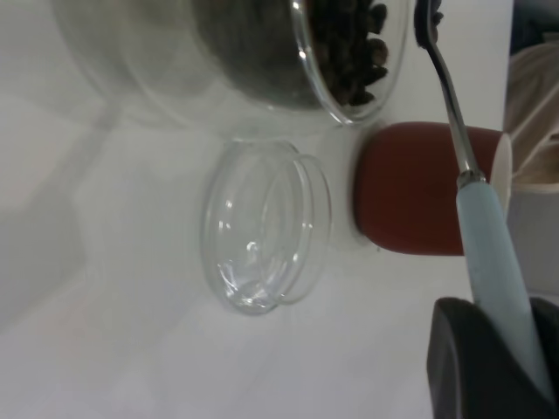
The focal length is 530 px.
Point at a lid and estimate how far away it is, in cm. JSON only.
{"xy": [268, 211], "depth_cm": 27.9}
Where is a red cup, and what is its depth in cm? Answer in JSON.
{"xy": [406, 175], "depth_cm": 33.6}
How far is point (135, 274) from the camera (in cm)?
20.6
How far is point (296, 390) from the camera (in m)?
0.333
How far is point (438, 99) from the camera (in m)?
0.503
